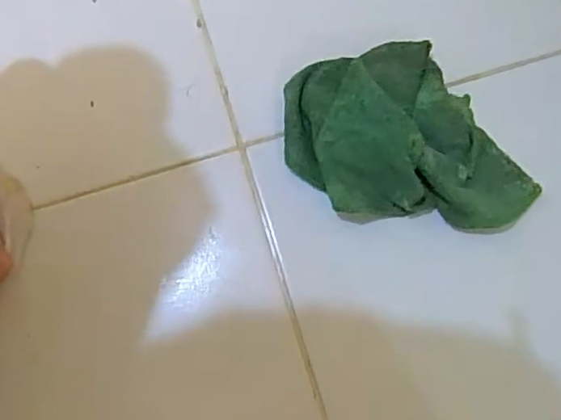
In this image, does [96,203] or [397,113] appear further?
[96,203]

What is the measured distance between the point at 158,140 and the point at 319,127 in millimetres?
133

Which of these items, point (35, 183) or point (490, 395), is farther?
point (35, 183)

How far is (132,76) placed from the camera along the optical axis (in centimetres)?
48.9

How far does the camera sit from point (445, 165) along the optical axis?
42.8 centimetres

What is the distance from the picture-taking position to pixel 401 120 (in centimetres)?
42.1

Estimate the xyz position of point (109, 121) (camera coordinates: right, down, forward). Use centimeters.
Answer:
(-13.9, -7.2, 48.8)

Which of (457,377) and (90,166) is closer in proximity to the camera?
(457,377)

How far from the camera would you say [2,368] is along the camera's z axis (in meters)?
0.47

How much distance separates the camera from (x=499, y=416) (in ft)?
1.40

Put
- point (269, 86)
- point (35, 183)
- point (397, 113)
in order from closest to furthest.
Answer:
point (397, 113) → point (35, 183) → point (269, 86)

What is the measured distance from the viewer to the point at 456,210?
436 mm

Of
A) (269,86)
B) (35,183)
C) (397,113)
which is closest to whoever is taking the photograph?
(397,113)

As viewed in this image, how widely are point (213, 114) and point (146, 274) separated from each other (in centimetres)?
14.5

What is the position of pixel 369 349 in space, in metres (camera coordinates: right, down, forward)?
(0.067, 0.104, 0.447)

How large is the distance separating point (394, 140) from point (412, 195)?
0.141 feet

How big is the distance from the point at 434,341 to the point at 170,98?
0.918ft

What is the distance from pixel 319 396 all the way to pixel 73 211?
0.24m

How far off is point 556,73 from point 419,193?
175mm

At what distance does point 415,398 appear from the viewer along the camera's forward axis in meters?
0.44

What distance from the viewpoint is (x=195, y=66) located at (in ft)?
1.62

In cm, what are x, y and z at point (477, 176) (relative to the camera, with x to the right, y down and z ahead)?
(14.9, -2.5, 45.4)

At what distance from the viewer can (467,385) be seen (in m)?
0.43
